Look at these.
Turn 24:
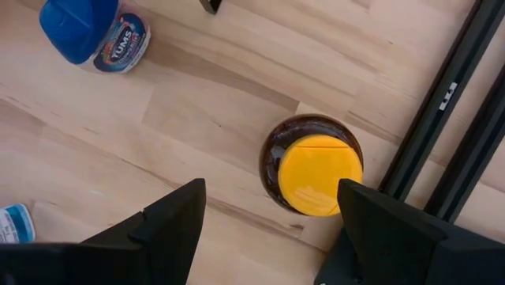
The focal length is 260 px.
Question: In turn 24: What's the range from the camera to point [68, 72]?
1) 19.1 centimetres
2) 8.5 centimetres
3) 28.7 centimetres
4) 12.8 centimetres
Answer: 3)

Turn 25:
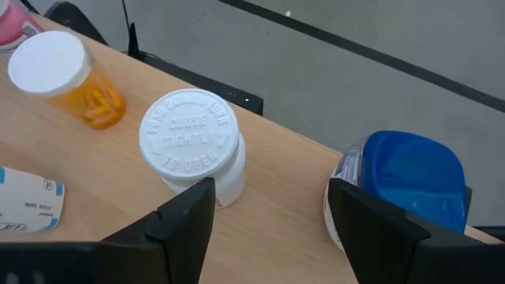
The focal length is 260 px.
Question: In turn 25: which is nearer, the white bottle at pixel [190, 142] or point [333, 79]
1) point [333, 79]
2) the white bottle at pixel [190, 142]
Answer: 2)

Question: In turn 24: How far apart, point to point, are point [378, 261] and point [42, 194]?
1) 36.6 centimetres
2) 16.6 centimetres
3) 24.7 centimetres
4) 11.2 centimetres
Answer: 1)

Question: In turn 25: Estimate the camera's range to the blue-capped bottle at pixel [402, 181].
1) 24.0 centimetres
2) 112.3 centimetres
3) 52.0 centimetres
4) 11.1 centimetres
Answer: 4)

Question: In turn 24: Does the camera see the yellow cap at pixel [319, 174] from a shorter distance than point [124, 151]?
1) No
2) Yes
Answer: 2)

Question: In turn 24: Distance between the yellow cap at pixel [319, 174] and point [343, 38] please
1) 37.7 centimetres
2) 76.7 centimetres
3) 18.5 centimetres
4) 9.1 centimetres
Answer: 3)

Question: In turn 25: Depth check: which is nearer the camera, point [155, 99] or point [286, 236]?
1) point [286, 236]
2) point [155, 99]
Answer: 1)

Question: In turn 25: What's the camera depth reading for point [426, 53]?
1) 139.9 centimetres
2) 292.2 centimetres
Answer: 1)

